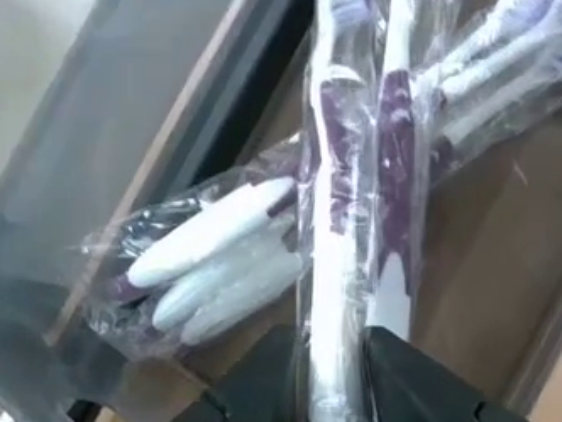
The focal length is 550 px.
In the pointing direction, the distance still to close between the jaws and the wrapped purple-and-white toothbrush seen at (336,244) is 8 millimetres.
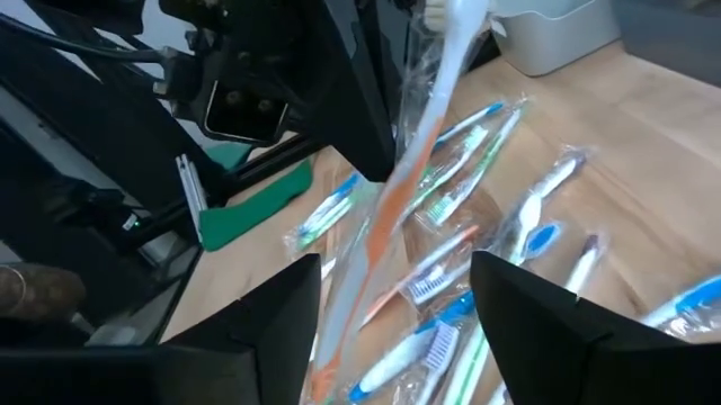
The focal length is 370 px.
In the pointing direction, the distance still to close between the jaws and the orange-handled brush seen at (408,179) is 13 millimetres.
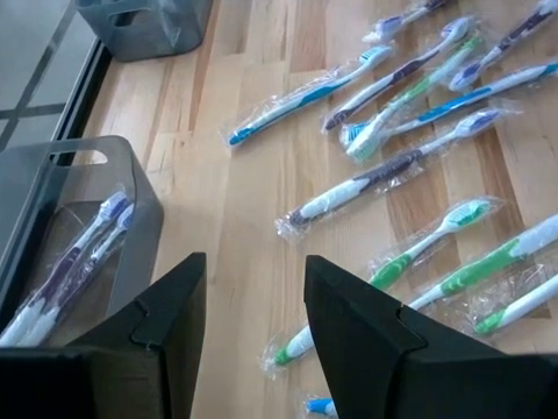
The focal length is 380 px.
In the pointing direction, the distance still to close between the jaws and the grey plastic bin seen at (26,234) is 233 millimetres.
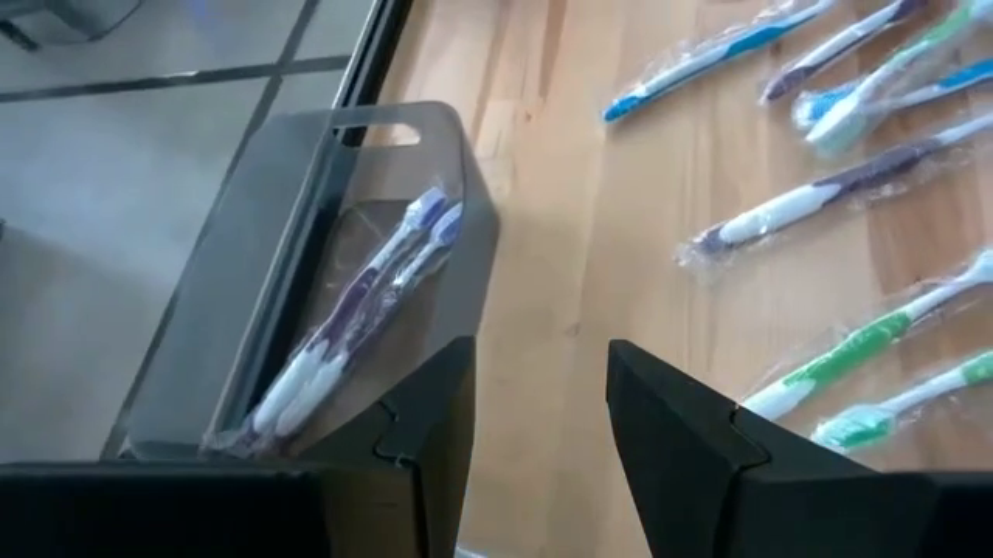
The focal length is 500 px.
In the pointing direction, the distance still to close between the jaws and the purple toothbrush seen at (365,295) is 182 millimetres.
